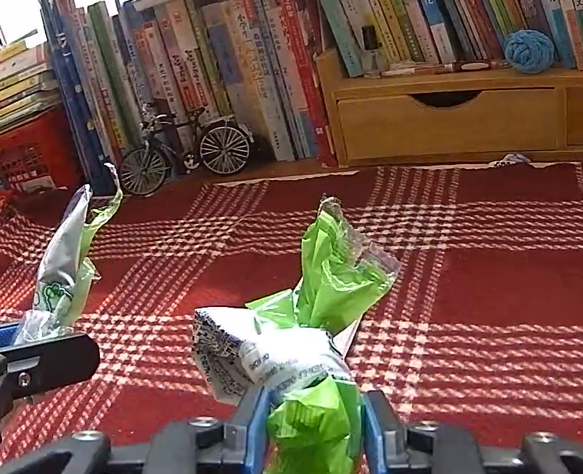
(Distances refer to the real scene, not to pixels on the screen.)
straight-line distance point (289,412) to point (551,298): 27 cm
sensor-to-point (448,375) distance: 30 cm
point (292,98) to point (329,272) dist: 47 cm
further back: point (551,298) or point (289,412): point (551,298)
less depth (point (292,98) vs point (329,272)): point (329,272)
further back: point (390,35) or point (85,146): point (85,146)
